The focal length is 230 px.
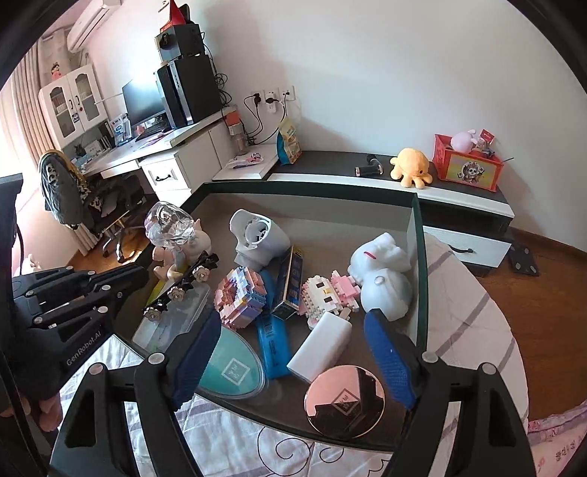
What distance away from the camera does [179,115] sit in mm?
922

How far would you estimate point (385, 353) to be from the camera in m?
0.082

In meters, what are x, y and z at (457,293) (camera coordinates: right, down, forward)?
(0.161, 0.051, 0.180)

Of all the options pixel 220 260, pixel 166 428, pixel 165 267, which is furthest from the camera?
pixel 220 260

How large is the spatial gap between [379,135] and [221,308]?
3.773 feet

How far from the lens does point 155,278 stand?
0.752 ft

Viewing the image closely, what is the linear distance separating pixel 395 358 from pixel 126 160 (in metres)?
1.363

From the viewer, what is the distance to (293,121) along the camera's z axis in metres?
1.138

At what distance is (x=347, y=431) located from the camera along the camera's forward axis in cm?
8.5

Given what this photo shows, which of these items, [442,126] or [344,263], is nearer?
[344,263]

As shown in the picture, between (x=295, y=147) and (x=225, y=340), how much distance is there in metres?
1.122

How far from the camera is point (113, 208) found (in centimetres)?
128.5

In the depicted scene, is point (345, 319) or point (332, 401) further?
point (345, 319)

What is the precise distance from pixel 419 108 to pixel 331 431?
3.989 feet

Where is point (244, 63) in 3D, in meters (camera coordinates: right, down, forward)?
(-0.255, -0.943, 0.954)

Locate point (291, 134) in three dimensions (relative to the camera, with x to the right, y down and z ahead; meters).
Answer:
(-0.011, -0.531, 1.091)

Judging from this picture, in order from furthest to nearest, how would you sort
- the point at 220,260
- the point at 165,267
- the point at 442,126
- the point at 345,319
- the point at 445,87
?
1. the point at 442,126
2. the point at 445,87
3. the point at 220,260
4. the point at 165,267
5. the point at 345,319

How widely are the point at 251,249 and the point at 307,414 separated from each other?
0.152m

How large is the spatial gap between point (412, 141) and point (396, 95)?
0.254 m

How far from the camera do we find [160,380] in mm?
57

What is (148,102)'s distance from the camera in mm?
1082

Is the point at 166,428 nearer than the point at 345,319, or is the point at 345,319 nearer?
the point at 166,428

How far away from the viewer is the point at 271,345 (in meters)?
0.165
